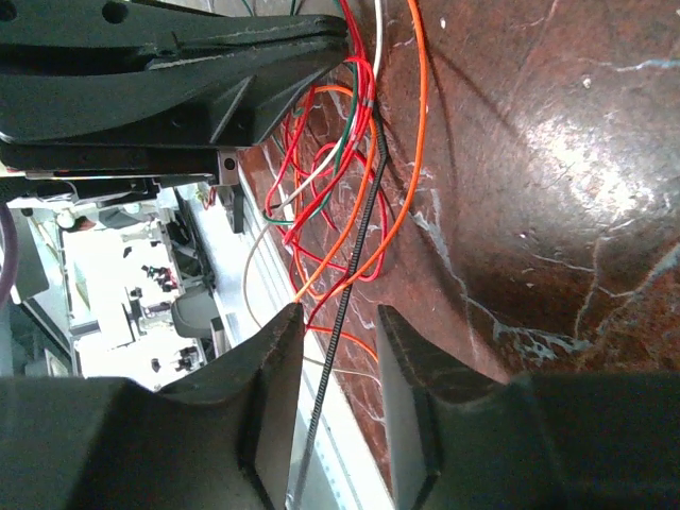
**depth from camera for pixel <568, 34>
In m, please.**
Around 0.086 m

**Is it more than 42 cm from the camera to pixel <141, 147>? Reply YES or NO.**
NO

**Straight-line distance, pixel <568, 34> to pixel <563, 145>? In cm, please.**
Around 2.2 cm

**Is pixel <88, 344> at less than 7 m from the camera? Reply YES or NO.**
YES

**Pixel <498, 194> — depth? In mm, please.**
Around 114 mm

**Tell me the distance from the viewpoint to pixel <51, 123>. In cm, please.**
Around 14.1 cm

